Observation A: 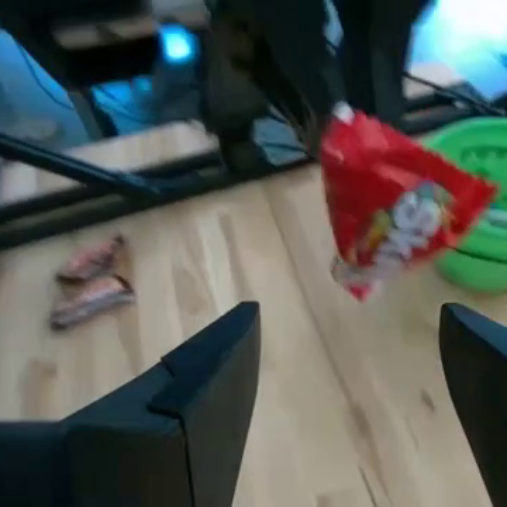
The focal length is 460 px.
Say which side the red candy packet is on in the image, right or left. Right.
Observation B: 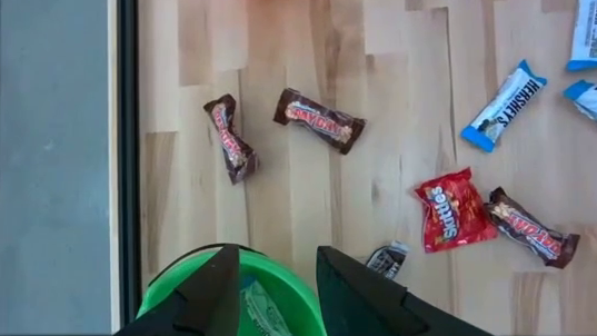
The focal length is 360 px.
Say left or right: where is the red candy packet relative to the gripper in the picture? Right.
